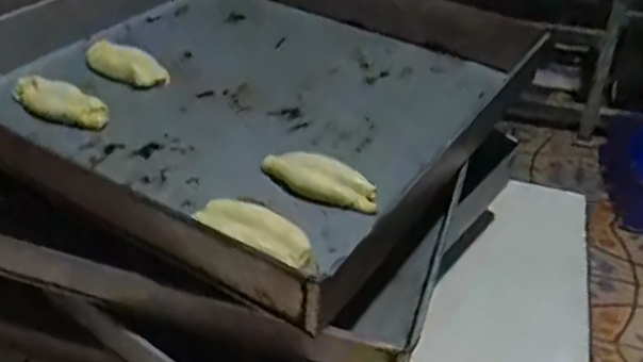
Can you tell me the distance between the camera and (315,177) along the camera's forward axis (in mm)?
552

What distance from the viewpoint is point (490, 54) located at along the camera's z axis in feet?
2.506

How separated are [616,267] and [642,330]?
0.885 feet

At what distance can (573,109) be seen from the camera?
2.461m

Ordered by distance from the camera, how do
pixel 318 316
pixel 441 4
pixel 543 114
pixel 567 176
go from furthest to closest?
pixel 567 176 → pixel 543 114 → pixel 441 4 → pixel 318 316

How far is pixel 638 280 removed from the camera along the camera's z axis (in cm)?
202.1

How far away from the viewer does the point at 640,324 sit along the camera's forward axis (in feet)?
6.100

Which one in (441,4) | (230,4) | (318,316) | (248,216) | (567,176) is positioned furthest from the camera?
(567,176)

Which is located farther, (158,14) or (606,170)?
(606,170)

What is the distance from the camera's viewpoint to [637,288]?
1987mm

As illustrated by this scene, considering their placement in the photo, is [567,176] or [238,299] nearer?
[238,299]

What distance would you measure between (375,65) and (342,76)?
0.246 ft

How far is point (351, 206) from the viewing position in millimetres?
544

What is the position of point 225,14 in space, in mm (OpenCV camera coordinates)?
(-122, -210, 844)

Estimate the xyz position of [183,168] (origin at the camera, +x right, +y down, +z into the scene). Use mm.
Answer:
(-120, -11, 580)

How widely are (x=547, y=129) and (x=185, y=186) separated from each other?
2173 millimetres

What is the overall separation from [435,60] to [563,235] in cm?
27.2

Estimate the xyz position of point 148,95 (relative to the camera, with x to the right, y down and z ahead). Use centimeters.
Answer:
(-17.5, -8.7, 67.5)

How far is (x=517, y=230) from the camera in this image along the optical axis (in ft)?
2.732

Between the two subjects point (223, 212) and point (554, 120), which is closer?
point (223, 212)

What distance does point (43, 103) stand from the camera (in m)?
0.628

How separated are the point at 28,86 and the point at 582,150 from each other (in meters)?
2.320

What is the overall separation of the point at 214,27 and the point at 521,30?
0.369m
